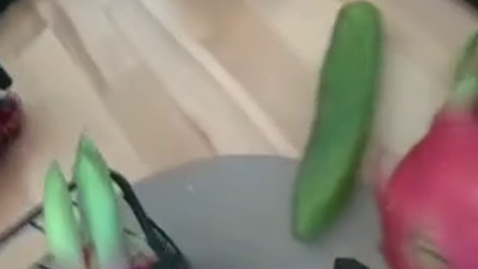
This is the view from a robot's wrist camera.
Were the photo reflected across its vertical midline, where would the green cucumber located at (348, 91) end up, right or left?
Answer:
left
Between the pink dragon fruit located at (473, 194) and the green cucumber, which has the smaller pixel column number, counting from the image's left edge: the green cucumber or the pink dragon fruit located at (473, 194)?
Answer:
the green cucumber
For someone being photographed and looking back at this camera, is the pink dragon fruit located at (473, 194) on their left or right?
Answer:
left
